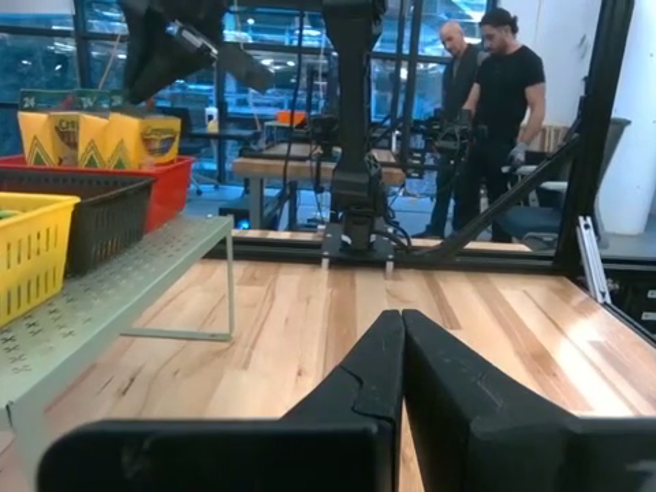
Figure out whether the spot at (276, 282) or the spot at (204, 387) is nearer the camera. The spot at (204, 387)
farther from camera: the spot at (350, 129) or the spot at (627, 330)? The spot at (350, 129)
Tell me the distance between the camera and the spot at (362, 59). Approx. 617 millimeters
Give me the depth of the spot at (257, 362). Approx. 464 millimeters
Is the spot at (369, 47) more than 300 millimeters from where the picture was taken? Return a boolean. True
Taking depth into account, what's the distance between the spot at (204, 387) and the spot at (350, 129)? Approx. 423 millimeters
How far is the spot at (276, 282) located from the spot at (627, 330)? Approx. 494 millimeters
